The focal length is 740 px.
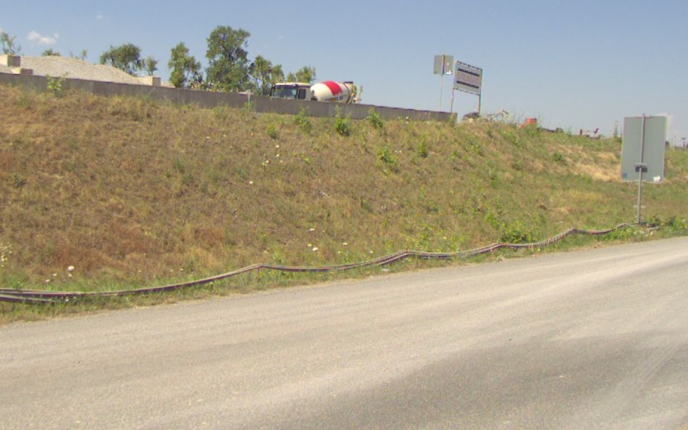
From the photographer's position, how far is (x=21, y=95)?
14.9 meters

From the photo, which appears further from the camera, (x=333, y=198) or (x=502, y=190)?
(x=502, y=190)

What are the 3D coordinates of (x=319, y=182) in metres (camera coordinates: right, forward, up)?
(-0.64, 18.88, 0.81)

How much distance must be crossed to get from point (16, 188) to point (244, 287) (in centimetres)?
507

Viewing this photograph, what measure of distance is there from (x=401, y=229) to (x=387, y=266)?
18.2 ft

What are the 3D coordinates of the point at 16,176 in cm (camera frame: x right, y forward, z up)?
(-586, 1259, 64)

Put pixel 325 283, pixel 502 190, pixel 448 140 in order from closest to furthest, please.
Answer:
1. pixel 325 283
2. pixel 502 190
3. pixel 448 140

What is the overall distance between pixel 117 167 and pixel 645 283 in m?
9.58

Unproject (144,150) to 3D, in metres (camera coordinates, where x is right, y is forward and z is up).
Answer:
(-4.36, 15.82, 1.35)

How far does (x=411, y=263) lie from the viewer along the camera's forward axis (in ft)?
44.9

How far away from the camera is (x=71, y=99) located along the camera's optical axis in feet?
52.1

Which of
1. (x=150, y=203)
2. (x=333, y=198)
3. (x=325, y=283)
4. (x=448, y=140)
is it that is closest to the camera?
(x=325, y=283)

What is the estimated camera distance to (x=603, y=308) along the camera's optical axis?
9125 millimetres

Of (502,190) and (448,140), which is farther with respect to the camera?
(448,140)

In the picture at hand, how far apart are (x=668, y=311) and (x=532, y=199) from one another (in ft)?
55.1

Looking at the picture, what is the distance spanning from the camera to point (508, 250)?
16.4 m

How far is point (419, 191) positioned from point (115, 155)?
9.40 m

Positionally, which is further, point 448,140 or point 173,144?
point 448,140

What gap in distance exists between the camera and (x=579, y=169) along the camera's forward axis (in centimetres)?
3147

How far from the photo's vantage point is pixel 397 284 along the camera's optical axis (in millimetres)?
10725

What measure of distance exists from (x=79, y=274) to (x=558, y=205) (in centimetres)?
1848

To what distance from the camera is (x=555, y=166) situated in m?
30.0

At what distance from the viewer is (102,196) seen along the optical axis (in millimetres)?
13519
